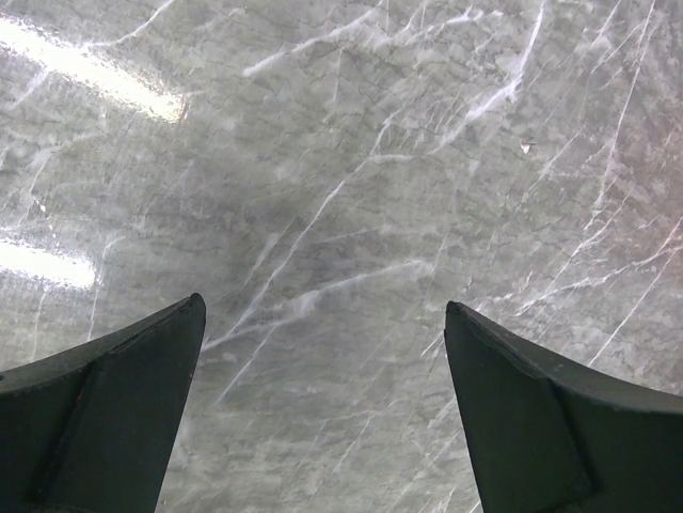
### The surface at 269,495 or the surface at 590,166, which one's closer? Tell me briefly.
Going with the surface at 269,495.

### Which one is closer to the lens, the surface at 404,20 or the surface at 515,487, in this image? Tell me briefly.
the surface at 515,487

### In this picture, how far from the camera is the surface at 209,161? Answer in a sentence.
The surface at 209,161 sits about 0.215 m away.

